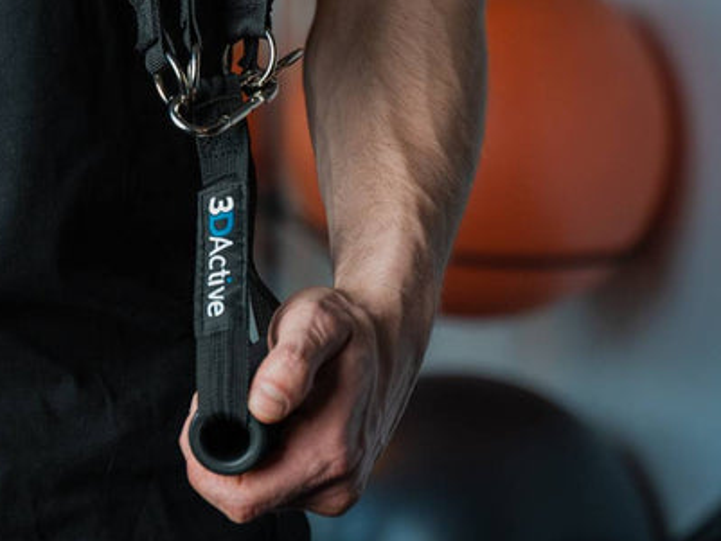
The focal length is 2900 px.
(1) Not the pixel distance, the real one: how far is the surface at (716,81) from the exercise ball at (543,146)? Tell me briefly.
Solution: Looks like 1.2 ft.
(2) Not the pixel distance, the real one: how far is the surface at (669,26) from the surface at (15,20)? Tell me briefly.
Solution: Looks like 7.4 ft.
(3) which is nearer, the surface at (15,20) or the exercise ball at (543,146)
Tell me briefly.
Solution: The surface at (15,20) is nearer the lens.
(4) Report the depth value at the surface at (712,319). Tell me briefly.
Solution: Estimated at 13.1 ft.
(5) How far is the surface at (669,26) from me, looking through this camera? Tell me briefly.
Solution: Roughly 13.3 ft.
(6) Work out how far the surface at (716,81) is from the camera's viewpoint. Tell me briefly.
Solution: Somewhere near 12.9 ft.
